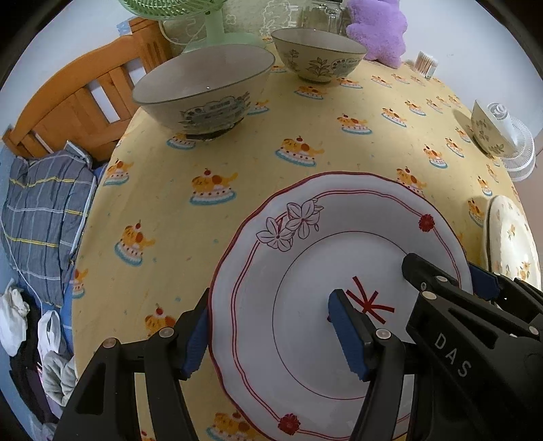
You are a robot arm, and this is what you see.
Out of the yellow tablecloth located at x=203, y=163 and the spot at x=363, y=398, closest to the camera is the spot at x=363, y=398.
Given the spot at x=258, y=212 and the spot at x=163, y=159, the farther one from the lens is the spot at x=163, y=159.
In terms of distance to the camera, between the spot at x=167, y=314 and the spot at x=227, y=177 the larger belongs to the spot at x=227, y=177.
